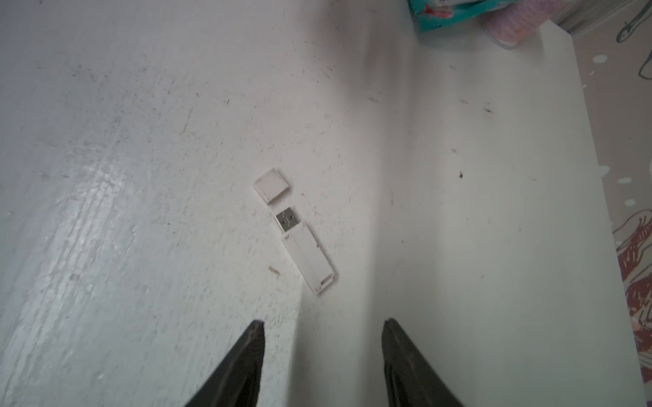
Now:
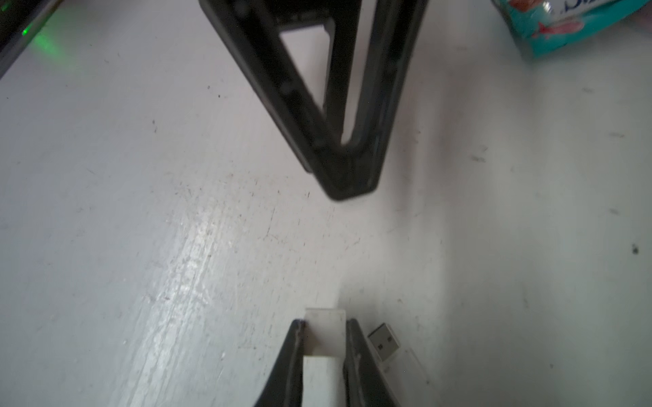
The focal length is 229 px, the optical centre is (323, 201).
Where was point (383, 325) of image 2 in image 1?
[288, 208]
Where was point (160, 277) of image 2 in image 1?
[55, 156]
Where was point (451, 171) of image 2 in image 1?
[352, 104]
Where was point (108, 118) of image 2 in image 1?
out of view
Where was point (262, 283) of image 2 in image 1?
[177, 171]
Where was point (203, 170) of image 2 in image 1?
[110, 57]
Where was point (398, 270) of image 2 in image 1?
[303, 172]
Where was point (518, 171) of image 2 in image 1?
[399, 114]
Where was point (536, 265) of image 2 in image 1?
[402, 179]
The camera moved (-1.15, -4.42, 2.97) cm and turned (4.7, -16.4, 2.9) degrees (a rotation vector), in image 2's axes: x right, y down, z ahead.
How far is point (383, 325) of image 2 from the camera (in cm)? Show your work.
Same point in image 1: (288, 208)
Lens distortion: small, but non-square pixels can throw off triangulation
Estimated depth ≈ 12.1 cm
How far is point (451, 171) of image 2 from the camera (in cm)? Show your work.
Same point in image 1: (352, 104)
Lens distortion: small, but non-square pixels can throw off triangulation
Estimated depth ≈ 15.7 cm
